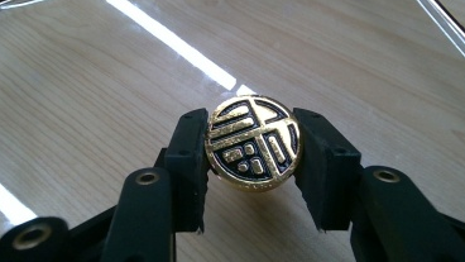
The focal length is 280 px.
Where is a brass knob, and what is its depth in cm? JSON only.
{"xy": [253, 142], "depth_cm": 8.1}
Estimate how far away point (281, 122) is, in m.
0.083
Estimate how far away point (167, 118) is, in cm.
14.7
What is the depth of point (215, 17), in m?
0.183
